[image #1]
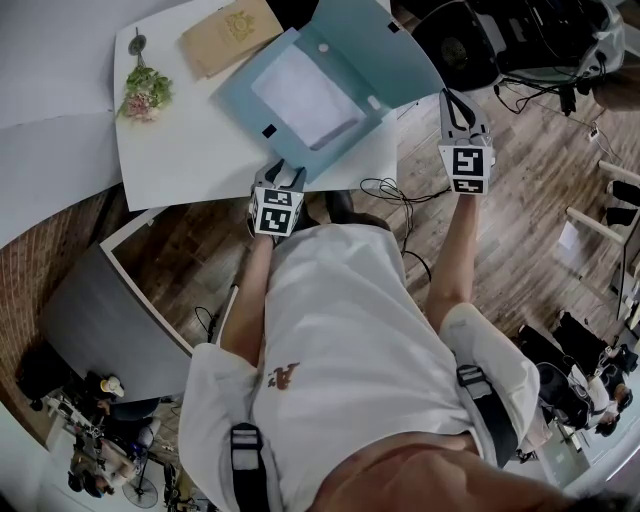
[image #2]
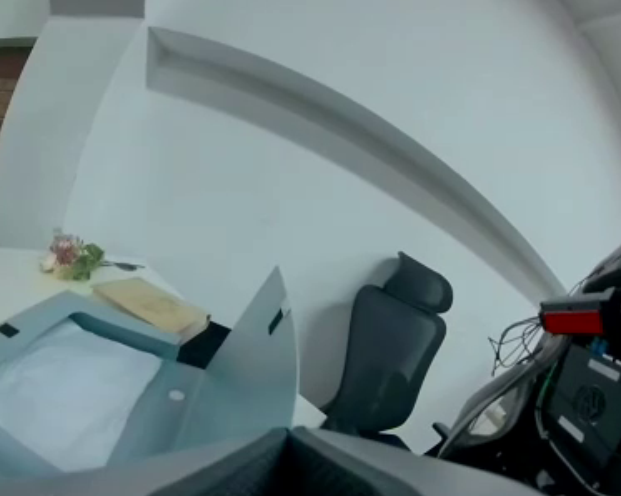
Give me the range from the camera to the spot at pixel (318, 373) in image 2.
About 103.5 cm
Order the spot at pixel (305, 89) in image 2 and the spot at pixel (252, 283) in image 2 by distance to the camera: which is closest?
The spot at pixel (305, 89) in image 2
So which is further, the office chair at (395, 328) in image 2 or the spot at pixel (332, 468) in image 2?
The office chair at (395, 328) in image 2
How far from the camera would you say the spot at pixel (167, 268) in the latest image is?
About 82.2 cm
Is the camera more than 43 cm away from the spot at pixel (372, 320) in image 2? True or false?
True
